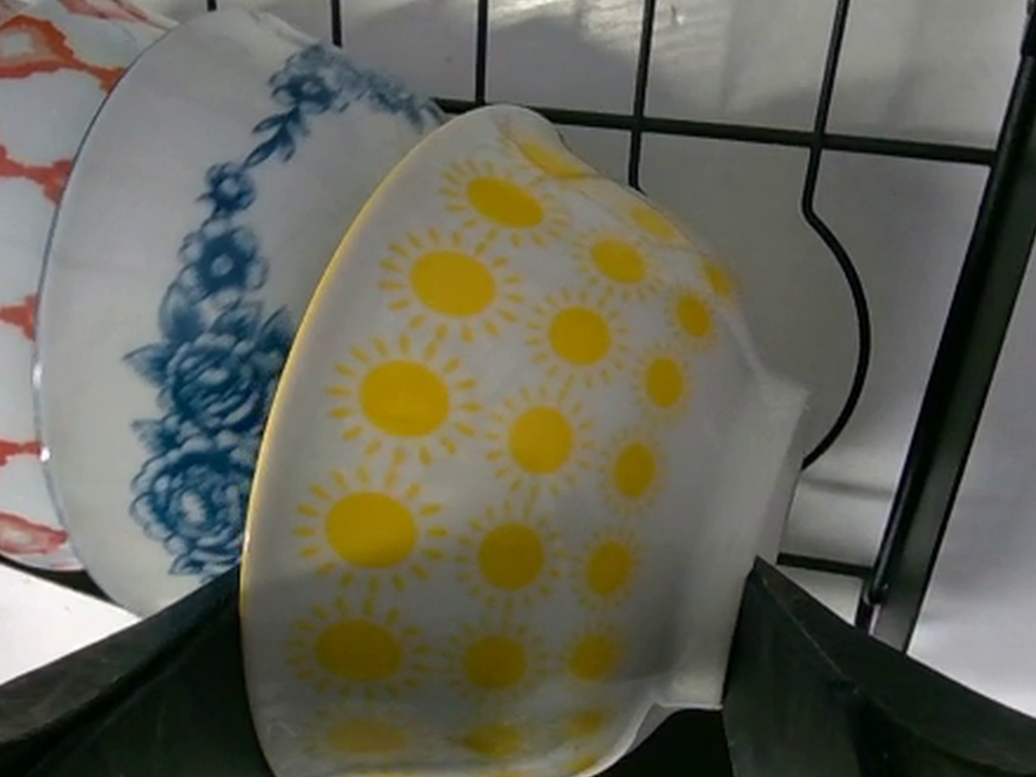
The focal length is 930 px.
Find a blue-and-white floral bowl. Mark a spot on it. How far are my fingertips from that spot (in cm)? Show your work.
Where the fingertips would meet: pixel (507, 564), depth ≈ 14.9 cm
Blue-and-white floral bowl: pixel (231, 158), depth ≈ 12.8 cm
Ahead = object depth - fingertip depth = 12.8 - 14.9 = -2.1 cm
Right of the fingertips ≈ -3.8 cm
Down from the fingertips ≈ -5.9 cm
Straight-line distance = √(ahead² + right² + down²) = √((-2.1)² + (-3.8)² + (-5.9)²) = 7.3 cm
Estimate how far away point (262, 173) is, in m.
0.13
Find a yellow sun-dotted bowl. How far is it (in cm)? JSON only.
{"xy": [526, 455], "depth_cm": 11.3}
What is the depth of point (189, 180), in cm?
12.6
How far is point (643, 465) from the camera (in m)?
0.12
